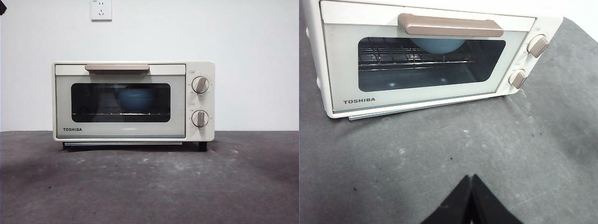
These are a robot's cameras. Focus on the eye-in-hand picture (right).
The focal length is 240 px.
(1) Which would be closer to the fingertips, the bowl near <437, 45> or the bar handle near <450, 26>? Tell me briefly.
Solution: closer: the bar handle
